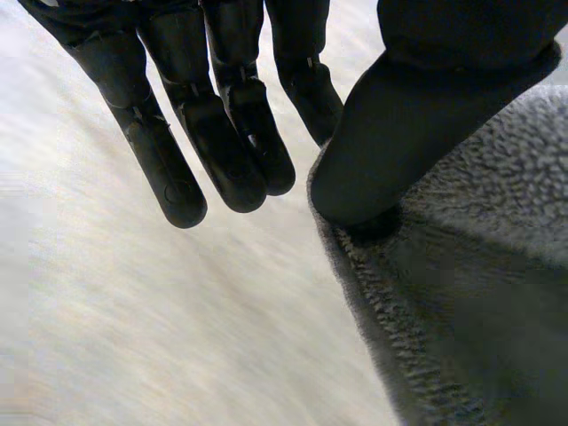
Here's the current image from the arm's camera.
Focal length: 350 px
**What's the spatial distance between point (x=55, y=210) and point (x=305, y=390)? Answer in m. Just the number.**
0.452

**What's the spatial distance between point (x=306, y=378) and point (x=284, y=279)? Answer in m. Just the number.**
0.148

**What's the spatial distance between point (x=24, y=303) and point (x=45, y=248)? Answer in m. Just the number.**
0.078

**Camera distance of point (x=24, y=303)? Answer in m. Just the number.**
0.456

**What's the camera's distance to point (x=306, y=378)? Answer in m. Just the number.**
0.499

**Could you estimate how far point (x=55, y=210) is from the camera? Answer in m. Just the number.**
0.515

